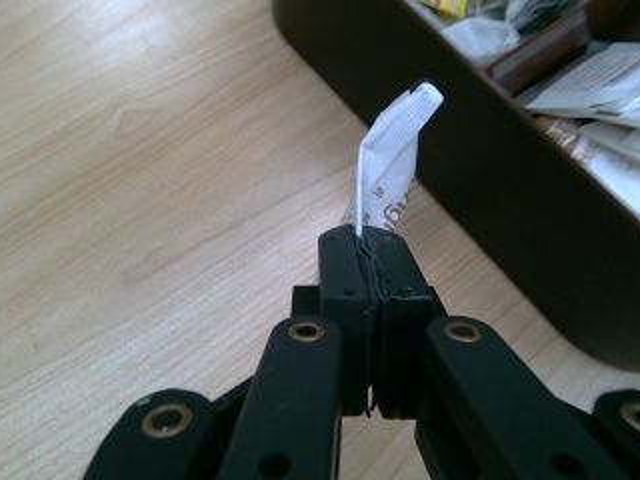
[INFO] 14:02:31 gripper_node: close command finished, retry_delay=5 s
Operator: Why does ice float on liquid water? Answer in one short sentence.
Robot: Ice floats because it is less dense than liquid water.
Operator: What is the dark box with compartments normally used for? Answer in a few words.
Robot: Storing and organising small items
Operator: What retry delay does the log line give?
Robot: The log line gives a retry delay of 5 s.
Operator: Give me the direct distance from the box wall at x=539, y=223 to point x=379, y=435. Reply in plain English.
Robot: About 3.5 inches apart.
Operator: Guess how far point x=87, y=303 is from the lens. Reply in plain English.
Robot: I'd estimate 6.1 inches.
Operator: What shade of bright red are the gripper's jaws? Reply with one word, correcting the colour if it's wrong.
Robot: Black
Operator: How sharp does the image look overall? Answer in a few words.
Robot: Slightly soft and low resolution
